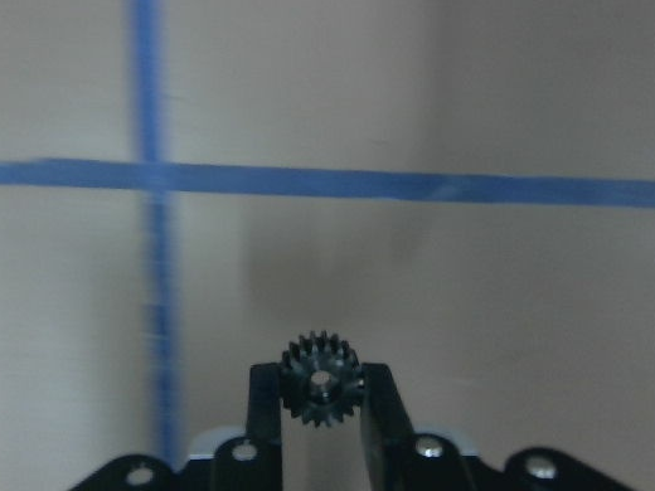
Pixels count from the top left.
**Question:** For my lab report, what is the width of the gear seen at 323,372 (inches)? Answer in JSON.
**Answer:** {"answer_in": 0.8}

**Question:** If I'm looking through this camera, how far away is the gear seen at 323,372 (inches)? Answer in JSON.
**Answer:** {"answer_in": 5.9}

